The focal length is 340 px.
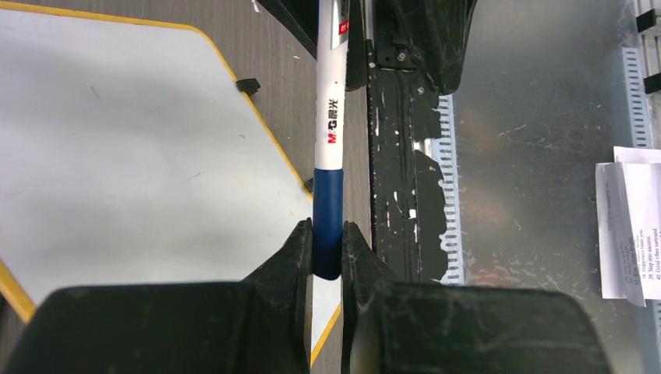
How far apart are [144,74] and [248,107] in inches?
4.70

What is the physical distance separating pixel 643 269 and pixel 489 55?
0.400 meters

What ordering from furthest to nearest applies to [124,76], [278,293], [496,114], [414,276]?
1. [496,114]
2. [414,276]
3. [124,76]
4. [278,293]

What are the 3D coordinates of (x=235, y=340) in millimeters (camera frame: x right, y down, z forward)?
(-11, 17, 38)

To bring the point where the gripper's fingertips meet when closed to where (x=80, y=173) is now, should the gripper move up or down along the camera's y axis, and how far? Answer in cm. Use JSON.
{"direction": "up", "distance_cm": 2.8}

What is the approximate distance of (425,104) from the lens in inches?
19.01

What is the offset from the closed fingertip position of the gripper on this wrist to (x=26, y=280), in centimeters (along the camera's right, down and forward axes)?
(-15.2, 2.8, 2.0)

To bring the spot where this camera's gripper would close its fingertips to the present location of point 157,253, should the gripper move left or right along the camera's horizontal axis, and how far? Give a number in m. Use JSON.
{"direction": "left", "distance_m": 0.115}

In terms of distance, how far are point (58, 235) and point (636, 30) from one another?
0.859 meters

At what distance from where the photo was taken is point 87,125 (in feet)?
0.754

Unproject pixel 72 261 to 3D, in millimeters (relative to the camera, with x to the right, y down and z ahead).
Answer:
(-145, 41, 187)

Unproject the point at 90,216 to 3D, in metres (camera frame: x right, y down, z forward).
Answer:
(-0.148, 0.017, 0.205)

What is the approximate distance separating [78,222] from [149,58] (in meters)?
0.173

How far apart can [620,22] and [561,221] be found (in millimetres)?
381

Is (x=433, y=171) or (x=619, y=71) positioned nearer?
(x=433, y=171)

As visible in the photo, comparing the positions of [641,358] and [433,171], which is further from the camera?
[641,358]

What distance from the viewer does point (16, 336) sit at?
1.155 ft

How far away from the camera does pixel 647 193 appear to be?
1.686ft

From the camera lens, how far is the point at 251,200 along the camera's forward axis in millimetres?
324

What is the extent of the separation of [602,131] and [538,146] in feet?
0.444

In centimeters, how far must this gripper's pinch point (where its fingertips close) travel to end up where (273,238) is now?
18.7

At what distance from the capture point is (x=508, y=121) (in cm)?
51.1

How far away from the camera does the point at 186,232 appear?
0.253 meters

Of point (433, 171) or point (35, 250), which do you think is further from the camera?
point (433, 171)

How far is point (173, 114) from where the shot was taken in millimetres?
296

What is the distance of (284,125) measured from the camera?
436mm

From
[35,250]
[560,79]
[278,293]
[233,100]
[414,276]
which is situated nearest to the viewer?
[278,293]
